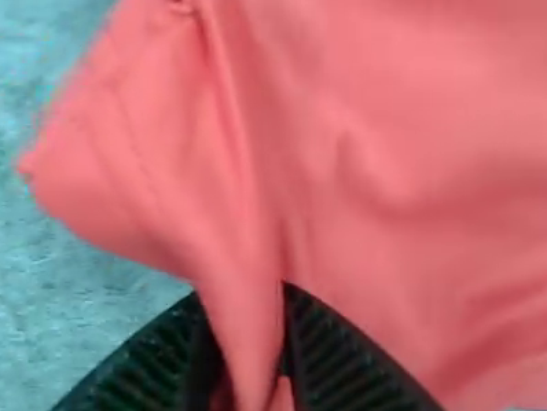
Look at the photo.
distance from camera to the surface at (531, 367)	18.4 centimetres
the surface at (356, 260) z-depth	17.2 centimetres
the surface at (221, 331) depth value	12.6 centimetres
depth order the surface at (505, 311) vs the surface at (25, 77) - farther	The surface at (505, 311)
